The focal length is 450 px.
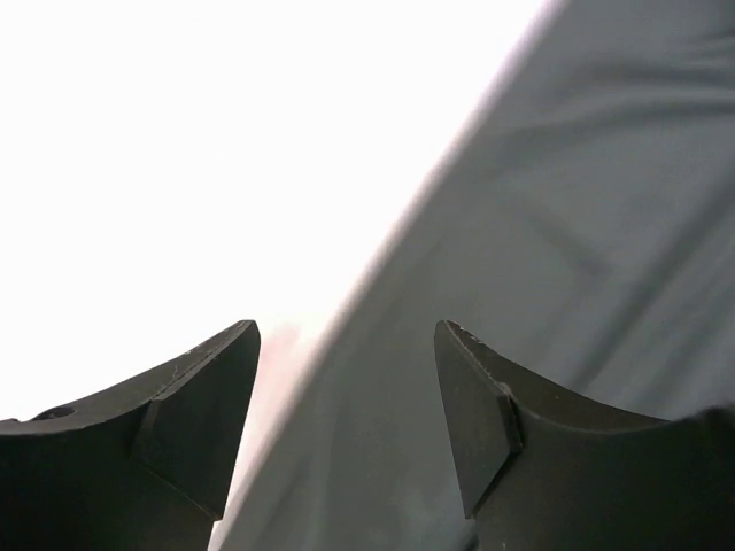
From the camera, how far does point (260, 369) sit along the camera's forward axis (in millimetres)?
234

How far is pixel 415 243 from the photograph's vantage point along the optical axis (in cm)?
21.7

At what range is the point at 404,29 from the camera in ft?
0.65

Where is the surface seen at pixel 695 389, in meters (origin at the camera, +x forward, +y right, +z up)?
(0.243, 0.185, -0.059)

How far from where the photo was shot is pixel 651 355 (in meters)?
0.23

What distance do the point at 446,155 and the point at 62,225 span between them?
186 mm

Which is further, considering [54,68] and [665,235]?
[665,235]

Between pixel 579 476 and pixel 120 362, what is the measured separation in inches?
9.20

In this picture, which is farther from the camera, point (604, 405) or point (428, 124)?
point (428, 124)

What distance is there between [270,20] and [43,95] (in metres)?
0.11

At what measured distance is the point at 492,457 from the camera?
0.282 feet

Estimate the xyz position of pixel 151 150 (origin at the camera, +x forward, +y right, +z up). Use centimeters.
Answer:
(20.6, -9.6, 6.1)

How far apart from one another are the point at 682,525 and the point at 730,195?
240 mm

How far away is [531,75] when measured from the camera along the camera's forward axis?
0.658 ft

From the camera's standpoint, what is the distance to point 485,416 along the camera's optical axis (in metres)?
0.09

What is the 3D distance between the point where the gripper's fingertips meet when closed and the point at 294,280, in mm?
81

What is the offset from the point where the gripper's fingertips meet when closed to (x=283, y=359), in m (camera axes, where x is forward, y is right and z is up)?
(0.083, -0.035, -0.024)

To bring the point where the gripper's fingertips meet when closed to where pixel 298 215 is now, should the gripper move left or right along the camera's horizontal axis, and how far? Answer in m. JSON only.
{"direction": "left", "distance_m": 0.025}

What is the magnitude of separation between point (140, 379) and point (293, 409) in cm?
15.2

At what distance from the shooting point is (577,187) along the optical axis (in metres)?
0.21

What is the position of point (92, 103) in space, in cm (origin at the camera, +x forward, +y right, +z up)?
(20.1, -12.1, 8.1)

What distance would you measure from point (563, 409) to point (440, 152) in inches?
6.24

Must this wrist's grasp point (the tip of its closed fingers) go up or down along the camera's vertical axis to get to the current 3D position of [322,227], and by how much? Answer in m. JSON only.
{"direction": "up", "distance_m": 0.043}

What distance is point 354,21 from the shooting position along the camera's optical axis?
0.20 metres

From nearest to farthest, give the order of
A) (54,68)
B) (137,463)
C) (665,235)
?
(137,463) < (54,68) < (665,235)

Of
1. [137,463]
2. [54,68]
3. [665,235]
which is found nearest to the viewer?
[137,463]

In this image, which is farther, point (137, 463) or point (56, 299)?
point (56, 299)
